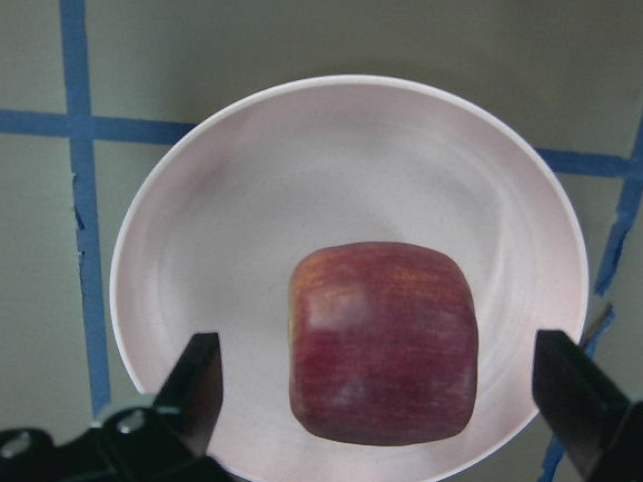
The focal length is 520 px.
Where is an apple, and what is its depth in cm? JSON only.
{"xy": [385, 326], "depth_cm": 16.6}
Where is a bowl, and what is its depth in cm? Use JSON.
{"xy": [313, 164], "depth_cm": 21.4}
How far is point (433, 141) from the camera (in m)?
0.206
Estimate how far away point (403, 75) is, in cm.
21.0
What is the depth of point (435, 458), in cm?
24.8
